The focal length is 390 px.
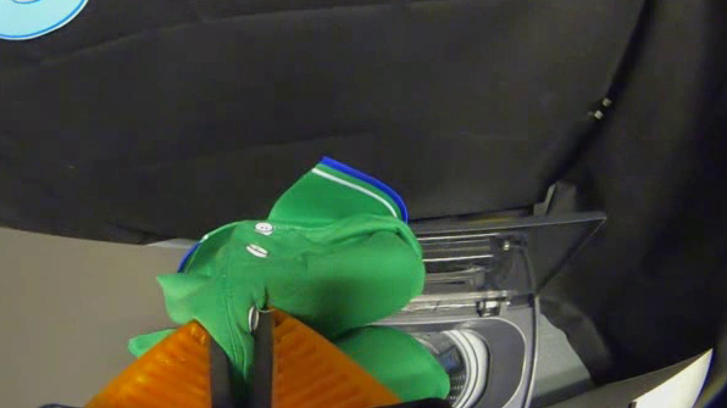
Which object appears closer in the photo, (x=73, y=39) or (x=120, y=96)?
(x=73, y=39)

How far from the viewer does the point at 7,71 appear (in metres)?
0.48

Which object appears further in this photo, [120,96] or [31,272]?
[120,96]

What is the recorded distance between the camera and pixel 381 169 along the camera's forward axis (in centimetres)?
92.3

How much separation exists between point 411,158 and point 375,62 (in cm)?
30.9

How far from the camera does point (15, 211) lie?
2.905 feet

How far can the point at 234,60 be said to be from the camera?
0.60 meters

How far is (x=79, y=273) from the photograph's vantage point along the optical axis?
34.3 centimetres

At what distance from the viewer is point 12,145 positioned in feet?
2.17

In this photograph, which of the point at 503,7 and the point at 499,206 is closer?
the point at 503,7

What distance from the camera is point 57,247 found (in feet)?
1.17

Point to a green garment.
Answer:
(316, 266)

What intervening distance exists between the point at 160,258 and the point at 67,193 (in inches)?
30.66

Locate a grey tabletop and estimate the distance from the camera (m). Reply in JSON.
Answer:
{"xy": [28, 312], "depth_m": 0.307}

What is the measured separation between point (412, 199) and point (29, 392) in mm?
946

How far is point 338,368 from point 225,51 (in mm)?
628

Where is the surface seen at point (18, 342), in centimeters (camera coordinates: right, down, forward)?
(-35.1, 20.9, 28.4)

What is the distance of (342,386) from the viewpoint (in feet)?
0.32

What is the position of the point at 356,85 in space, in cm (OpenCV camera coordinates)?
(-0.6, -24.5, 69.3)

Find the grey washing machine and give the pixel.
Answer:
[492, 350]
